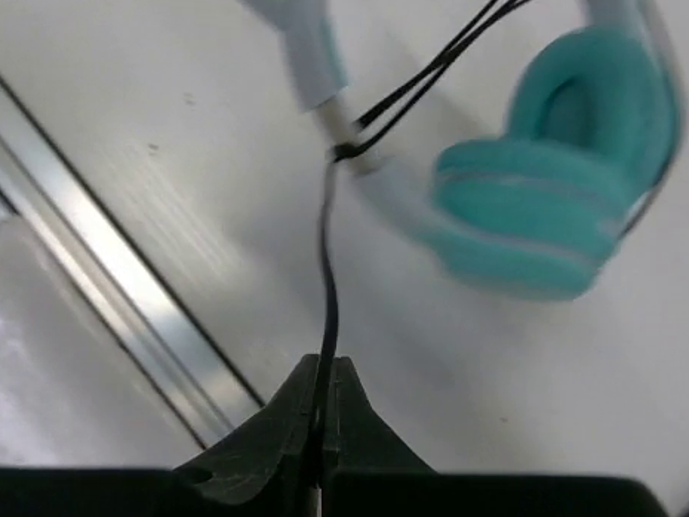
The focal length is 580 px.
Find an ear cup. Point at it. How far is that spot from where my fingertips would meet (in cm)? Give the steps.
Where the fingertips would meet: at (326, 369), depth ≈ 14.9 cm
Ear cup: at (594, 95), depth ≈ 25.2 cm
Forward = object depth - fingertip depth = 25.2 - 14.9 = 10.3 cm
Right of the fingertips ≈ 11.3 cm
Down from the fingertips ≈ -10.6 cm
Straight-line distance = sqrt(forward^2 + right^2 + down^2) = sqrt(10.3^2 + 11.3^2 + (-10.6)^2) = 18.6 cm
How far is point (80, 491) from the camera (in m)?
0.033
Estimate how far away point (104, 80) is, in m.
0.369
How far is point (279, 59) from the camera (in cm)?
39.3
